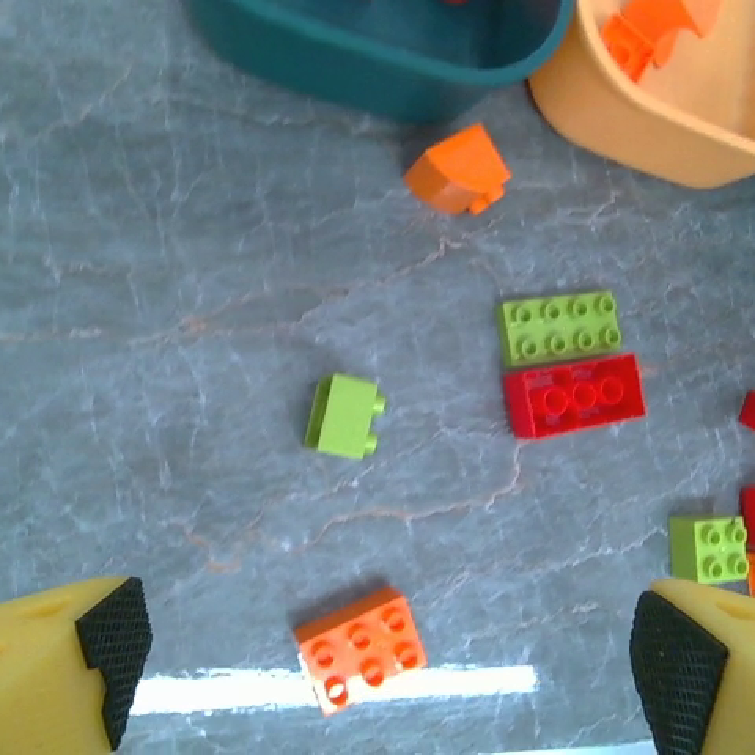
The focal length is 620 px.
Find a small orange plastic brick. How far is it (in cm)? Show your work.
Pixel: (367, 644)
Edge pixels: (309, 674), (415, 626)
Size in pixels = √((415 − 309)² + (674 − 626)²) = 116 px
Real size ≈ 4.8 cm
Distance from the camera = focal length × real size ÷ size in pixels = 620 × 4.8 ÷ 116 = 25.7 cm
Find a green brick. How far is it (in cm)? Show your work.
Pixel: (556, 329)
Edge pixels: (555, 298), (564, 358)
Size in pixels = √((564 − 555)² + (358 − 298)²) = 61 px
Real size ≈ 3.0 cm
Distance from the camera = focal length × real size ÷ size in pixels = 620 × 3.0 ÷ 61 = 30.5 cm
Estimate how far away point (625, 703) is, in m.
0.312
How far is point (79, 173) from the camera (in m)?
0.254
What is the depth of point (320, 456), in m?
0.275
